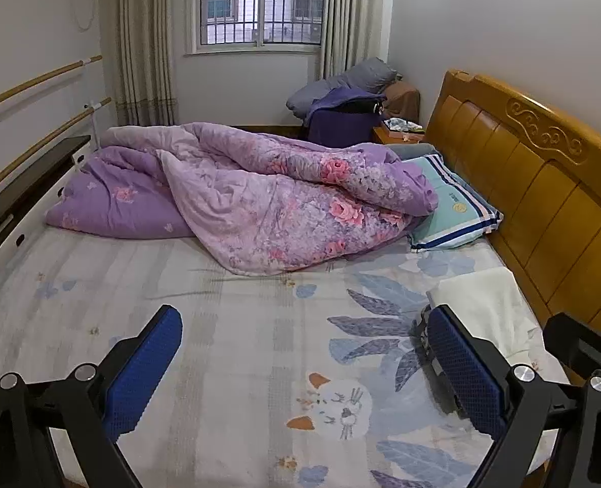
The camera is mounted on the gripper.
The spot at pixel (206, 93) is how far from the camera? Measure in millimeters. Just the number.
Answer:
2931
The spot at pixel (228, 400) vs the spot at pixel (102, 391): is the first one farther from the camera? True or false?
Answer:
True.
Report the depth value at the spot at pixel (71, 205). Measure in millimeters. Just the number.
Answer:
1061
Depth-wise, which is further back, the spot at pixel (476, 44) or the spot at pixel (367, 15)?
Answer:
spot at pixel (367, 15)
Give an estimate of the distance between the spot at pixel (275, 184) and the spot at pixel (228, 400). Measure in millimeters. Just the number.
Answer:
769
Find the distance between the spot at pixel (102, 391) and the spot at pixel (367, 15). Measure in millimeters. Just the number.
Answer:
3392
